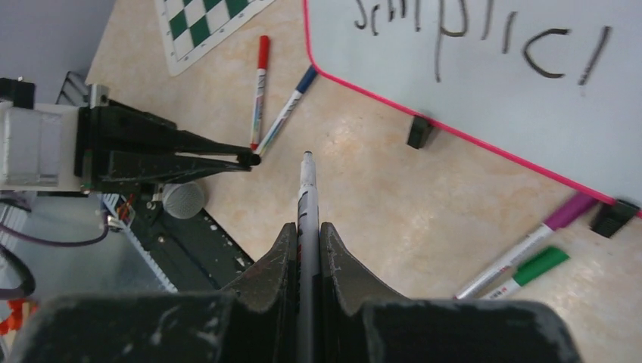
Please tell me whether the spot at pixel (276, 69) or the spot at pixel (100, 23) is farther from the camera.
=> The spot at pixel (100, 23).
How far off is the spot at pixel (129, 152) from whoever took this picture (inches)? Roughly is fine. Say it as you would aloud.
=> Ten inches.
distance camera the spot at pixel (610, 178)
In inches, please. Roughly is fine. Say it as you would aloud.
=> Eight inches.
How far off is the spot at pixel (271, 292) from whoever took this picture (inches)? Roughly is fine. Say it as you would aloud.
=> Three inches.
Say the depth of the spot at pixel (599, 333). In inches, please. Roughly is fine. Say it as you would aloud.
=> Nine inches.
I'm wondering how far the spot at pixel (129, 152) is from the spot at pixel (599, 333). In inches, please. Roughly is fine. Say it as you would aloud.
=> Fifteen inches.
